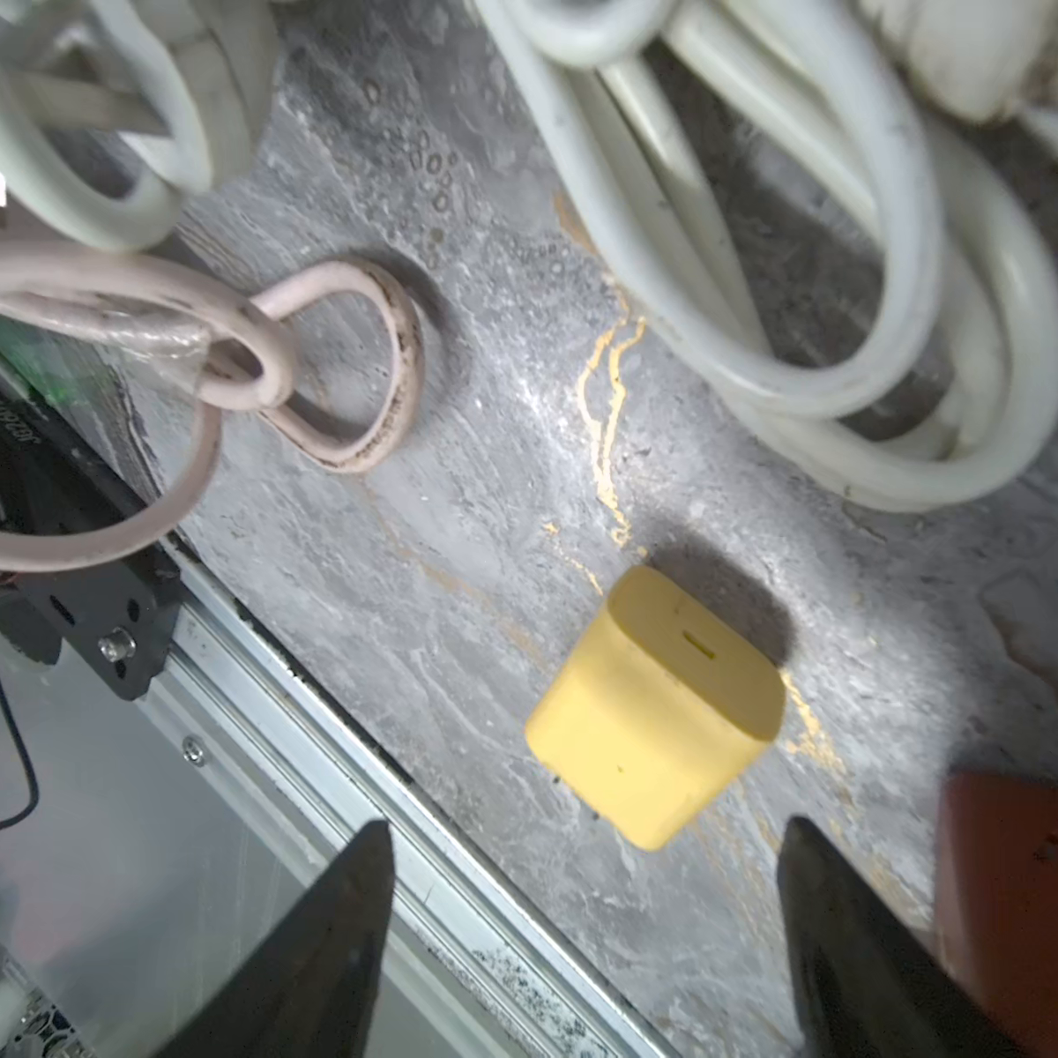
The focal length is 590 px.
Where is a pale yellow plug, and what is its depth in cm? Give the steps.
Position in the image: (655, 718)
Edges: (584, 800), (724, 624)
Size in pixels = √((724 − 584)² + (800 − 624)²) = 225 px
Real size ≈ 4.7 cm
Distance from the camera = focal length × real size / size in pixels = 590 × 4.7 / 225 = 12.3 cm
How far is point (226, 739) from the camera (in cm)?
23.3
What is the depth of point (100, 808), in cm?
29.7
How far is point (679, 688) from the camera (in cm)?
11.4
